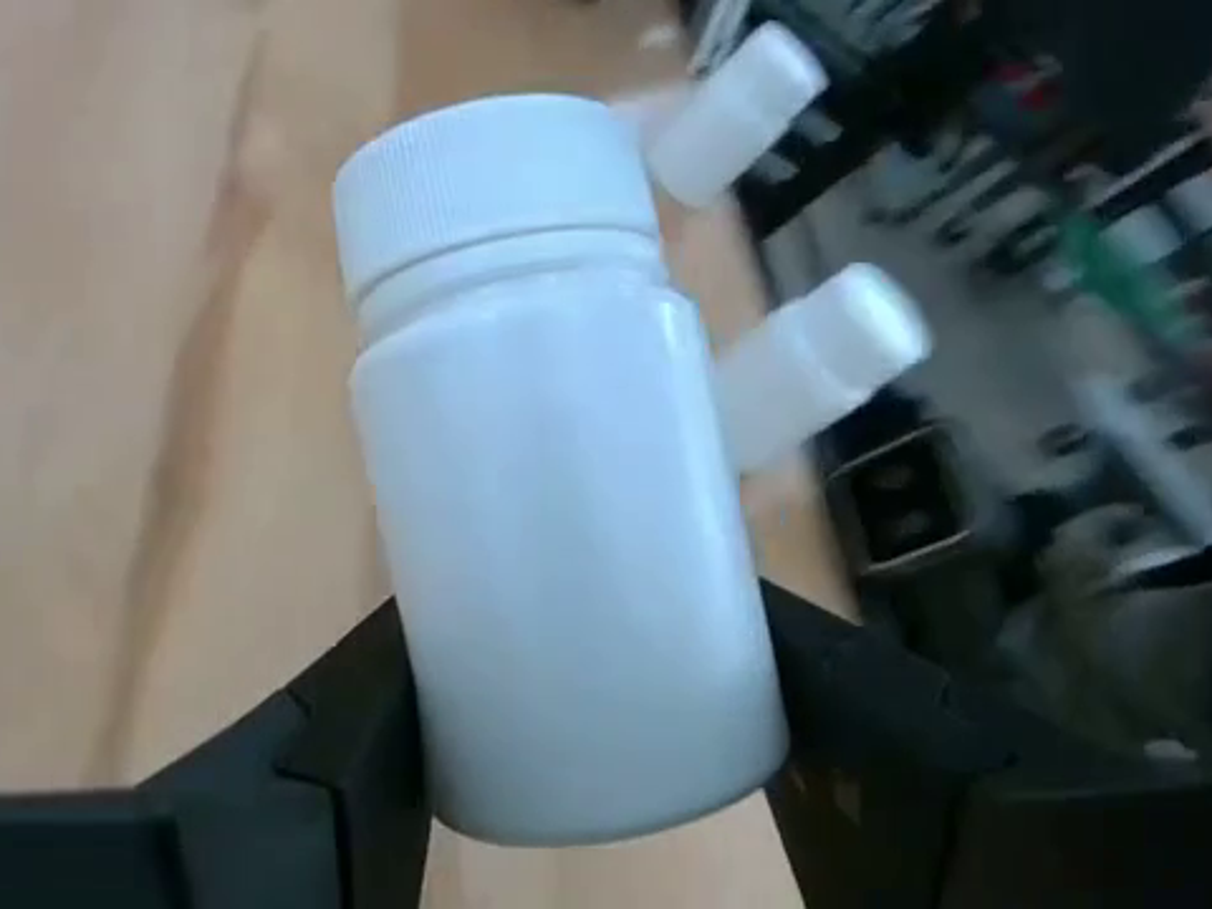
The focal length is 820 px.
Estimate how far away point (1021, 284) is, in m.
3.476
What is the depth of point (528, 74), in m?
0.355
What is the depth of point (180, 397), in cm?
18.1
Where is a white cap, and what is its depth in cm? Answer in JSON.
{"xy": [746, 102], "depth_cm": 33.1}
